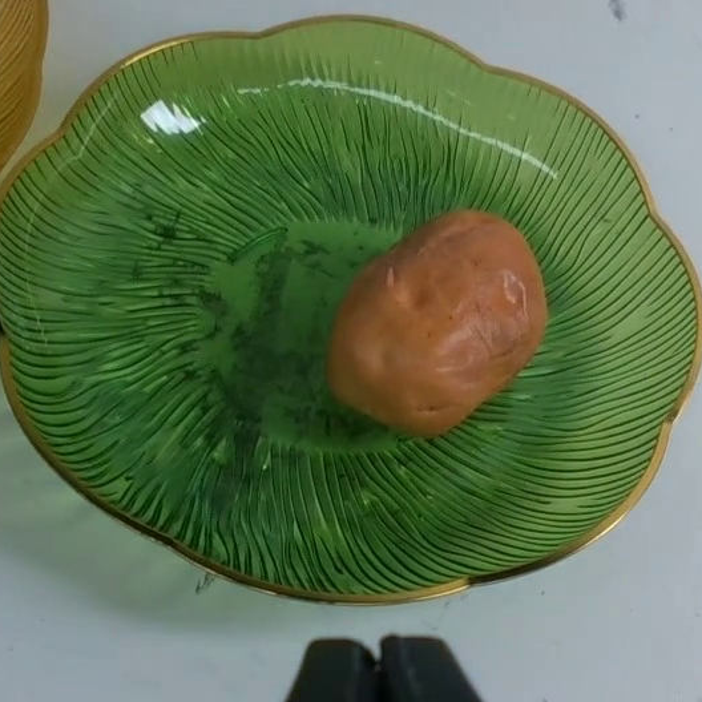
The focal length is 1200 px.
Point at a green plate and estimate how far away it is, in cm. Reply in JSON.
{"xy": [125, 261], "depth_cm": 45.8}
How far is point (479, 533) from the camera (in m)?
0.407
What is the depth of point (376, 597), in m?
0.362
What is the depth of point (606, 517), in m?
0.382
